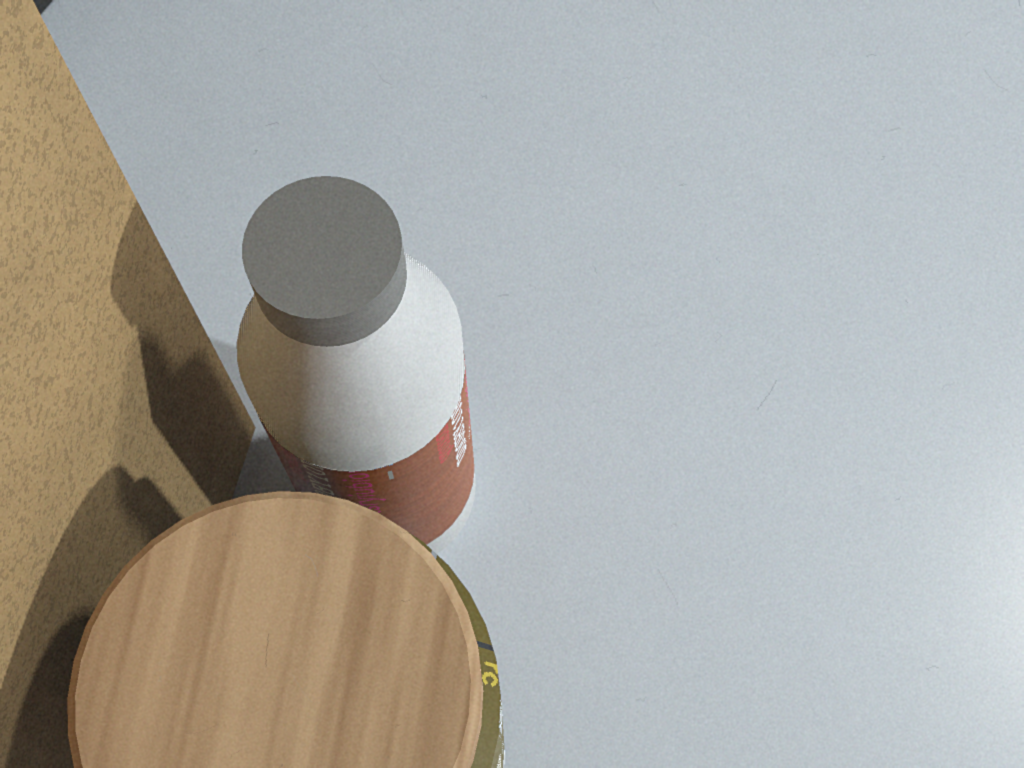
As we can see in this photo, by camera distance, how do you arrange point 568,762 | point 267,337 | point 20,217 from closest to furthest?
point 20,217 < point 267,337 < point 568,762

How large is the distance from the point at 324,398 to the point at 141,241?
0.166ft

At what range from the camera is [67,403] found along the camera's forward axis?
265 millimetres

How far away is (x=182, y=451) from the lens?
34.0cm

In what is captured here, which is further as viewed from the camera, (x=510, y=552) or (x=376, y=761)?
(x=510, y=552)

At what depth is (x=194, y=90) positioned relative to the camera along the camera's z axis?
0.445 m

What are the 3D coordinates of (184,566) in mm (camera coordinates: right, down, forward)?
(-63, 35, 263)

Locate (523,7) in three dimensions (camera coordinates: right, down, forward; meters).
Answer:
(0.004, -0.126, 0.457)

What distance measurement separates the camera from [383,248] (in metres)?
0.256

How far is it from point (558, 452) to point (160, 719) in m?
0.171

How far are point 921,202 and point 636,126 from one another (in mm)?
93

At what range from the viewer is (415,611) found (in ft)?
0.853

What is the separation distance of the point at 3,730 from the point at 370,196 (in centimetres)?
12.7

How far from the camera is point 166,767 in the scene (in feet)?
0.818

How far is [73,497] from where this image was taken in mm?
278

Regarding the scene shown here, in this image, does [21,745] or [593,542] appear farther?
[593,542]

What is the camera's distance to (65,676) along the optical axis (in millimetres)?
296
